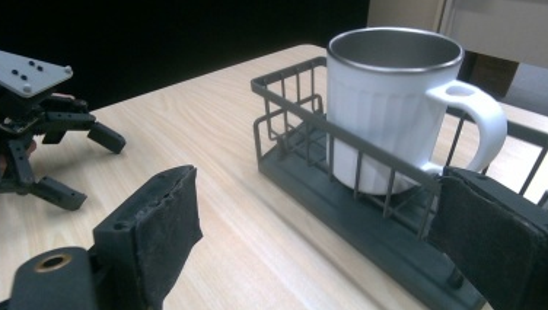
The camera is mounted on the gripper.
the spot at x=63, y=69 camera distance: 313 millimetres.
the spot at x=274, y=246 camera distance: 263 millimetres.
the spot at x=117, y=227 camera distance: 64 millimetres.
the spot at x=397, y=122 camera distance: 192 millimetres.
